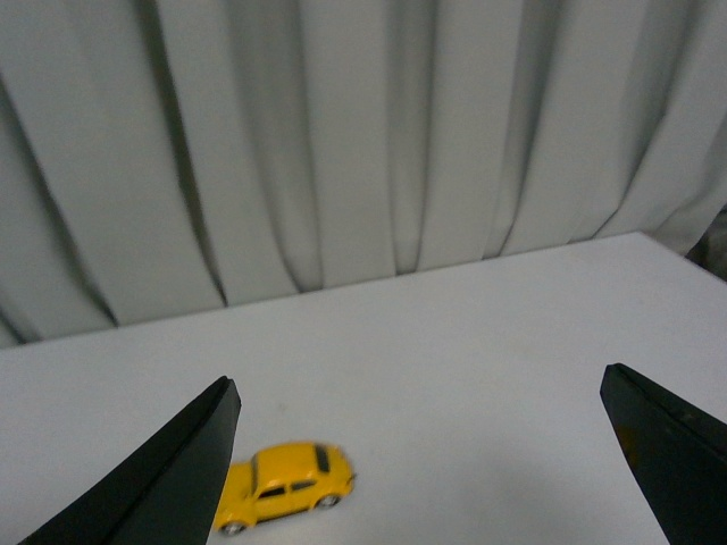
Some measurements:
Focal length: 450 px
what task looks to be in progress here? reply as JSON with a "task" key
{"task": "approaching a small yellow toy car on a white table, probably to pick it up"}
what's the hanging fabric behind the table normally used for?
covering windows or screening off an area
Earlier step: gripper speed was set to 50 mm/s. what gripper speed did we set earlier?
The gripper speed was set to 50 mm/s.
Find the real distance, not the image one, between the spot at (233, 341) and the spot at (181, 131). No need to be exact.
Approx. 23 cm.
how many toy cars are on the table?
There is one toy car on the table.
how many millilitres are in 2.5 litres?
There are 2500 millilitres in 2.5 litres.
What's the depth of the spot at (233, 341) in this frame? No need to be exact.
Approx. 51 cm.
